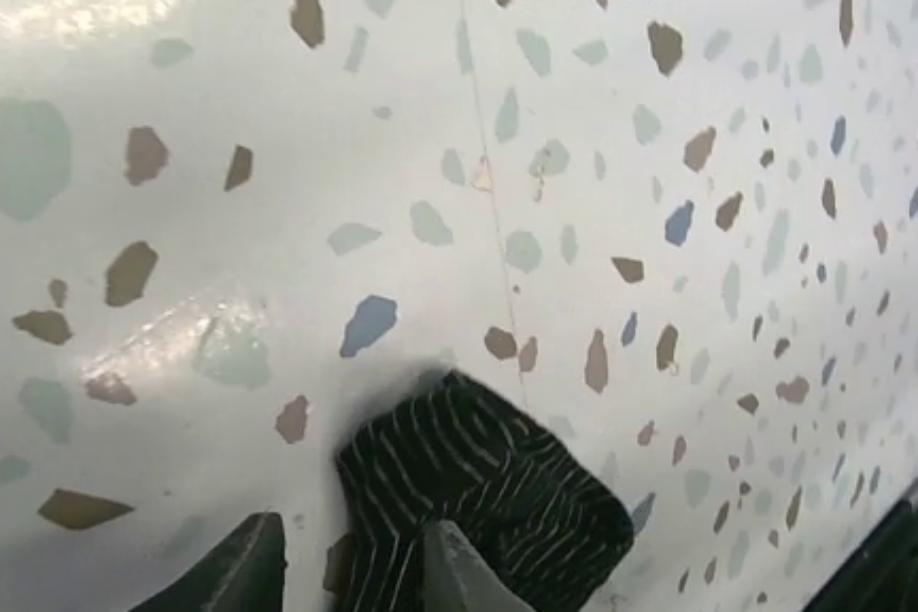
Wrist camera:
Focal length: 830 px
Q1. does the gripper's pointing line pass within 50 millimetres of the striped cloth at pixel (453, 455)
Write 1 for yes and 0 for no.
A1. 1

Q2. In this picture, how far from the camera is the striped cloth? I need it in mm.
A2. 202 millimetres

